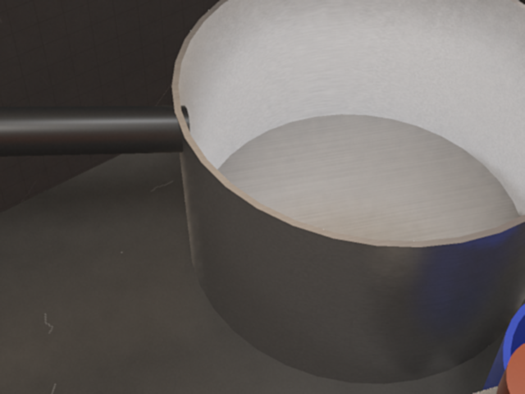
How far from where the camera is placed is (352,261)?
36.6 cm

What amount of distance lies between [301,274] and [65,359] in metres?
0.14

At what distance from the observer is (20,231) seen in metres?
0.50

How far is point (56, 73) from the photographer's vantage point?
0.81 meters

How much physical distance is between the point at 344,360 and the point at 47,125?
0.585 ft

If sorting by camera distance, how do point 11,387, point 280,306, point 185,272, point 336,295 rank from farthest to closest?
point 185,272
point 11,387
point 280,306
point 336,295

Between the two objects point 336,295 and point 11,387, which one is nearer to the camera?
point 336,295

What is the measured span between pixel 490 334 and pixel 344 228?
103 millimetres

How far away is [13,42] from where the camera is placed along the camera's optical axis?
2.479ft

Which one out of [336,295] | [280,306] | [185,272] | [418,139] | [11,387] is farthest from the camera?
[418,139]

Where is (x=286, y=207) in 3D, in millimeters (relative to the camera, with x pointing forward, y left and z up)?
(513, -14, -6)

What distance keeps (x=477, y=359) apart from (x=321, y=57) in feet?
0.65

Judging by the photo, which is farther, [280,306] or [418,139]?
[418,139]

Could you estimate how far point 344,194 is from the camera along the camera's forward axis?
52.0 cm

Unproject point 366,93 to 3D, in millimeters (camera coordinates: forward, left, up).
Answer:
(553, -65, 64)

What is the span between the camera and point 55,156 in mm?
873

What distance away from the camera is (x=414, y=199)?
1.704 ft

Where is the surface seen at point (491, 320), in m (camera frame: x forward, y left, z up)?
(0.429, -0.111, -0.060)

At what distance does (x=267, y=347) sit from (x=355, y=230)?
0.09 m

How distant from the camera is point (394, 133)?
55.5cm

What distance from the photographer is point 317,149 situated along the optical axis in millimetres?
544

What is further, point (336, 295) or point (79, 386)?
point (79, 386)

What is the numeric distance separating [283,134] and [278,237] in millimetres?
189
